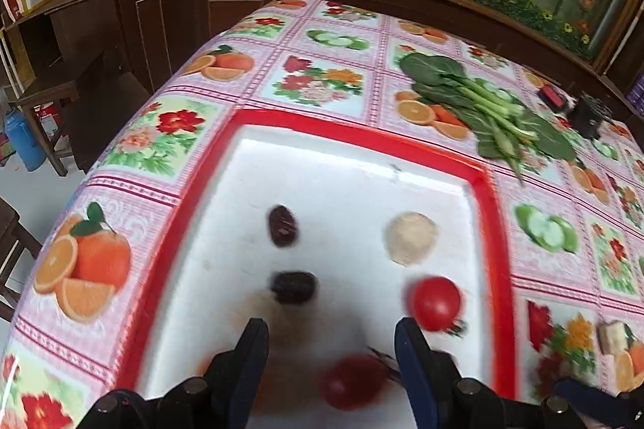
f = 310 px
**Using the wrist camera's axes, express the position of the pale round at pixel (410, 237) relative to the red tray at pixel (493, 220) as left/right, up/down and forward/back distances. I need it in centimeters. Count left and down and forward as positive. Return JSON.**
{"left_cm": 7, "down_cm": 1, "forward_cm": -2}

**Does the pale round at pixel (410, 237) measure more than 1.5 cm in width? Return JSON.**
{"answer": true}

